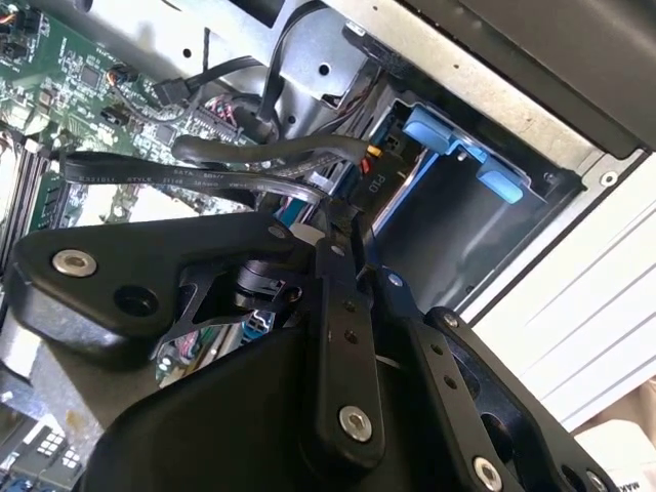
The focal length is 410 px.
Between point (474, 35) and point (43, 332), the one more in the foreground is point (43, 332).
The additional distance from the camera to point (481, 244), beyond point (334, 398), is 116 millimeters.
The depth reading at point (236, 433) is 61 millimeters.
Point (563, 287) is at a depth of 334 millimeters.
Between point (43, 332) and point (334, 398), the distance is 48 millimeters.
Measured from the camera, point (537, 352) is 368 millimeters away.
